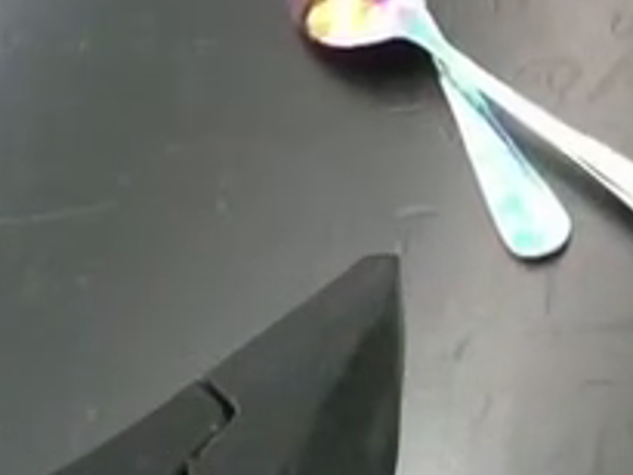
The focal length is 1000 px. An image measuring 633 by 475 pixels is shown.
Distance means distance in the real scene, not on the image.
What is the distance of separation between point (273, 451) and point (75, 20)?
27.7cm

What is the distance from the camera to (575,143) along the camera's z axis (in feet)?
0.83

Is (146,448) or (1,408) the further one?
(1,408)

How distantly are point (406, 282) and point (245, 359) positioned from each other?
174 millimetres

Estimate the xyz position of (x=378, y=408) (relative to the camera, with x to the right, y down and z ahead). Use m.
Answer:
(0.006, 0.015, 0.091)

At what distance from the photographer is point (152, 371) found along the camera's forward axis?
25.9cm

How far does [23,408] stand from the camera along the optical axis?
26.3cm

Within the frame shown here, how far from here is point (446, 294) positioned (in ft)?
0.82

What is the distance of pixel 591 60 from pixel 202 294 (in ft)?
0.40

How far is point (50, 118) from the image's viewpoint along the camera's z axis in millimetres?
306

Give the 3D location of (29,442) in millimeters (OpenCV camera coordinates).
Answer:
(-67, 48, 258)

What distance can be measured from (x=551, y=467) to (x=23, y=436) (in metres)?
0.13

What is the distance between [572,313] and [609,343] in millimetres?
12

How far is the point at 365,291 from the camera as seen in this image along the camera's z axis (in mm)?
96

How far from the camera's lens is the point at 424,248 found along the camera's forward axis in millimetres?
257

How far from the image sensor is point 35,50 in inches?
12.61

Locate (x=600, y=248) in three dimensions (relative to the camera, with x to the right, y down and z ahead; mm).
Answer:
(71, 3, 245)

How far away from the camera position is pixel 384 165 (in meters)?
0.27

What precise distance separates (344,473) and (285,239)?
0.19 meters

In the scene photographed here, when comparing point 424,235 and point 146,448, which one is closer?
point 146,448
